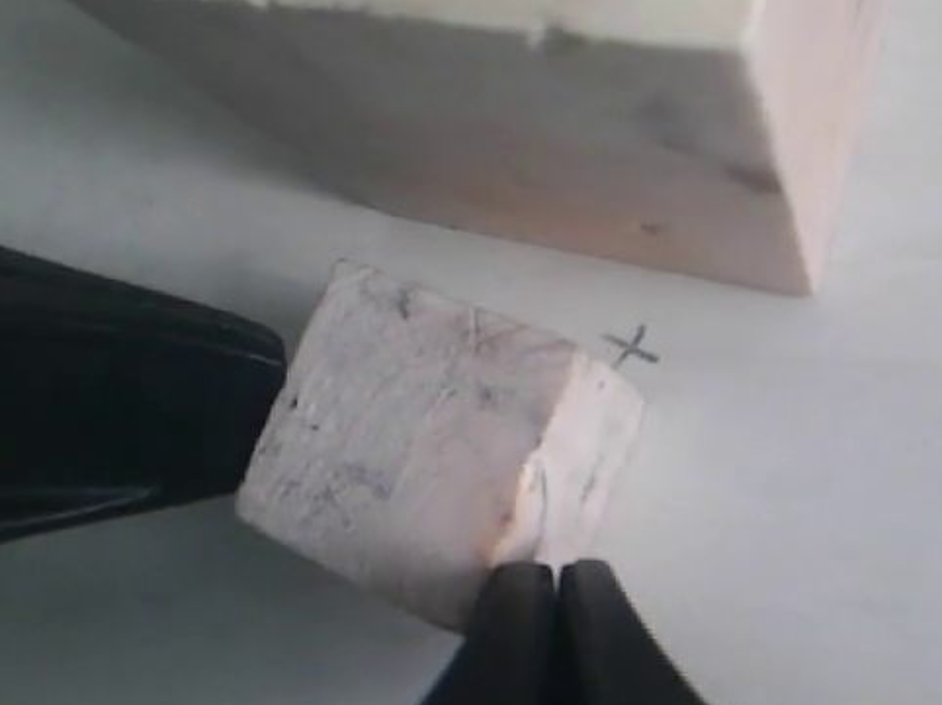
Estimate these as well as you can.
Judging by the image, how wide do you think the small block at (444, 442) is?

5.1 cm

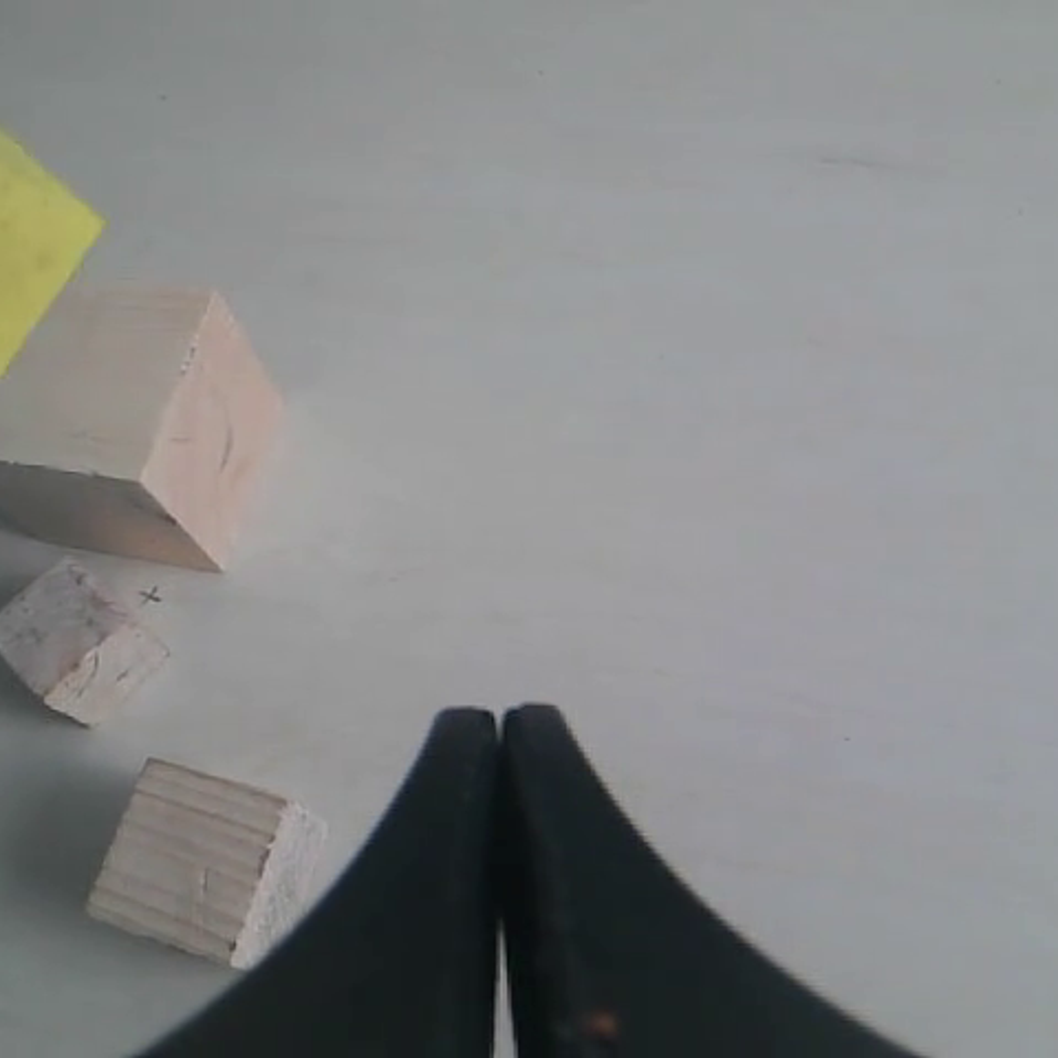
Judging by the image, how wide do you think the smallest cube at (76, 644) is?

5.4 cm

